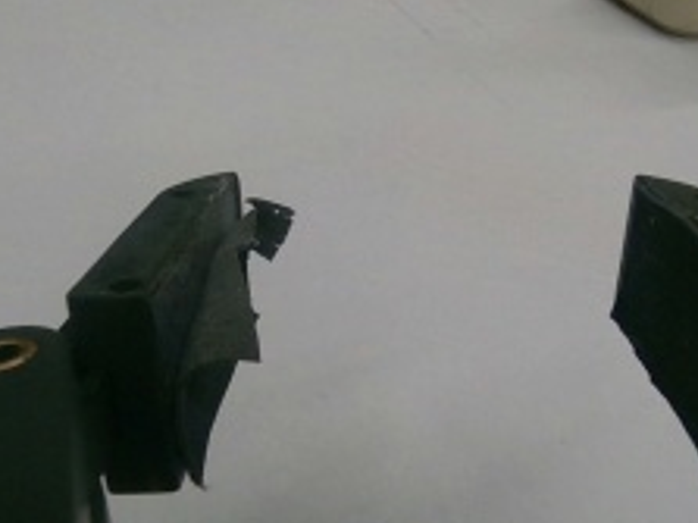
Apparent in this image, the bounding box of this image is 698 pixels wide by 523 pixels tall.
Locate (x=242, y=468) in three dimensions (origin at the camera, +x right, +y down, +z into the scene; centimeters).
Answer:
(-2.3, 4.6, 15.1)

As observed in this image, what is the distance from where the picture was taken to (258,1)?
335 mm

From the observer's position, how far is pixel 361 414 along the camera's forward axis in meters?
0.163

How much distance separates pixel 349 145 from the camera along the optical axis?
9.76 inches

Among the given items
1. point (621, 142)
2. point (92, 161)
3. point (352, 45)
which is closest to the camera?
point (92, 161)

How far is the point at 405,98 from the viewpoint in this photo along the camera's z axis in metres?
0.274

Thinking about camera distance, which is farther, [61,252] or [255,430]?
[61,252]

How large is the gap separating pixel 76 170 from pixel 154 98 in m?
0.051

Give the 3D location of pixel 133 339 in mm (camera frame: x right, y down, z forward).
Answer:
(-24, 9, 78)

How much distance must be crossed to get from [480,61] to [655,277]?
224 millimetres

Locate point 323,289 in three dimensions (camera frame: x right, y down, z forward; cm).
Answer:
(-0.7, 0.8, 19.3)

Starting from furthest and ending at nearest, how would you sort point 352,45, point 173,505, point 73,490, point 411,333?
point 352,45, point 411,333, point 173,505, point 73,490

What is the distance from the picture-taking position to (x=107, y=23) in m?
0.307

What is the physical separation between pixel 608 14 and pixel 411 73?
137mm

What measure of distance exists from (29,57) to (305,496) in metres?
0.220

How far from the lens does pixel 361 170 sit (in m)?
0.236

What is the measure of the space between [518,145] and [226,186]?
17.2 cm

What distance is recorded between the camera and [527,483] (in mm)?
151

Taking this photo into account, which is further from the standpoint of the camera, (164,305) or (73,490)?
(164,305)

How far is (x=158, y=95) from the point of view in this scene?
0.265 metres

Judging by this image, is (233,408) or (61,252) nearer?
(233,408)

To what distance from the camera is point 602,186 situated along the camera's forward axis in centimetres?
23.8

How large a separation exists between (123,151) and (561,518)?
179 millimetres
